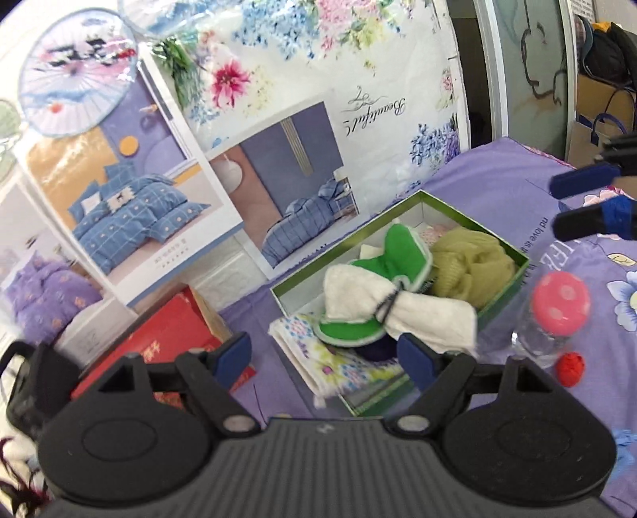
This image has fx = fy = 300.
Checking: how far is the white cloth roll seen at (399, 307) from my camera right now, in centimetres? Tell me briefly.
About 28.6 cm.
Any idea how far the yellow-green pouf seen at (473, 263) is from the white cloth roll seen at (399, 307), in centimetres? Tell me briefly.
About 9.5 cm.
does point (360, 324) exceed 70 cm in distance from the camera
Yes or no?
No.
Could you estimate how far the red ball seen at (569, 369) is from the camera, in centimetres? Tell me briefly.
Around 24.2 cm.
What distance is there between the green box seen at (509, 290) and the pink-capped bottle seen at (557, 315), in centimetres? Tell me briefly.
I'd say 10.5 cm.
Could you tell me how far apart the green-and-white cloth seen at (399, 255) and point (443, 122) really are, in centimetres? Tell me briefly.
About 34.4 cm apart.
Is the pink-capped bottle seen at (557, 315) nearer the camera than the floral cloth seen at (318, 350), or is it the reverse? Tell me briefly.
The pink-capped bottle, by the look of it.
